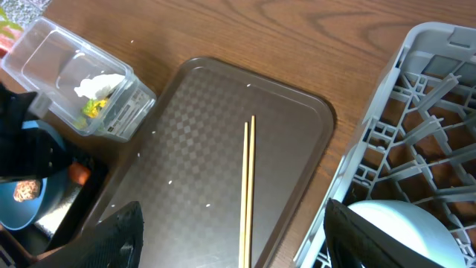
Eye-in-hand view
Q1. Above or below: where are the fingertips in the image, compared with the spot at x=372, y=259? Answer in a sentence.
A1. The fingertips appear above the spot at x=372, y=259 in the image.

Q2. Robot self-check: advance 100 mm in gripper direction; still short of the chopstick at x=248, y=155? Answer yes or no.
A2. Yes.

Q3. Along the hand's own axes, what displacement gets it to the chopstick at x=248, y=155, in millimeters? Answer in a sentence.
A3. Go 19 mm to the right, 122 mm down and 264 mm forward.

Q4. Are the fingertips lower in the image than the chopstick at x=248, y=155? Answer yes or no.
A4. Yes.

